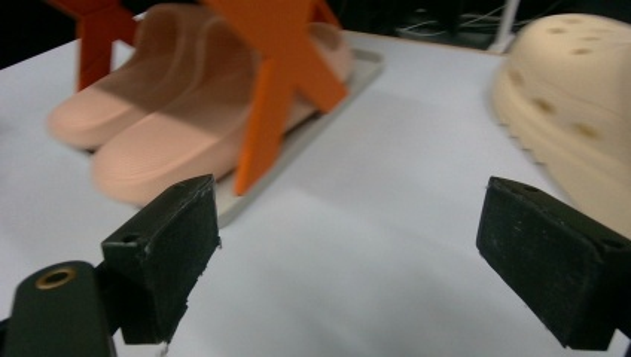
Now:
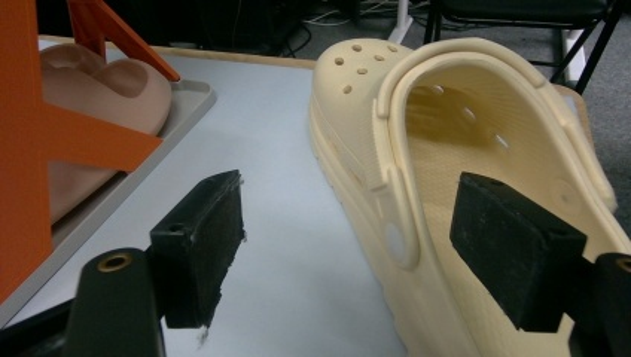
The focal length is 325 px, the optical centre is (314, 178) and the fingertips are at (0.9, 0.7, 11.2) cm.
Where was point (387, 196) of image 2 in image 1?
out of view
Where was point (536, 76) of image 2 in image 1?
out of view
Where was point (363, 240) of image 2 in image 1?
[584, 196]
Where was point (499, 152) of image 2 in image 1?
out of view
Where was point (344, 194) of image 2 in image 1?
[555, 153]
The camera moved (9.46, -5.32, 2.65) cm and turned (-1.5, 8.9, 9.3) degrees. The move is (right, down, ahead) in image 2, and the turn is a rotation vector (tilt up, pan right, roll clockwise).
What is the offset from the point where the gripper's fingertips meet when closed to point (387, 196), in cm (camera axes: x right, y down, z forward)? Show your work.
In image 1: out of view, so can't triangulate
Depth ≈ 13.1 cm
Right of the camera = (x - centre x) · depth / focal length = (387 - 314) · 13.1 / 325 = 2.9 cm
Down from the camera = (y - centre y) · depth / focal length = (196 - 178) · 13.1 / 325 = 0.7 cm
Offset = (right, down, depth) - fingertips = (2.9, 0.7, 13.1) - (0.9, 0.7, 11.2) = (2.0, 0.0, 1.9) cm
Is that point where the fingertips would close? no
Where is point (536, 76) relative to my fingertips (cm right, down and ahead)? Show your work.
In image 1: out of view, so can't triangulate
Depth ≈ 13.2 cm
Right of the camera = (x - centre x) · depth / focal length = (536 - 314) · 13.2 / 325 = 9.0 cm
Down from the camera = (y - centre y) · depth / focal length = (76 - 178) · 13.2 / 325 = -4.1 cm
Offset = (right, down, depth) - fingertips = (9.0, -4.1, 13.2) - (0.9, 0.7, 11.2) = (8.1, -4.8, 2.0) cm
Is that point where the fingertips would close? no
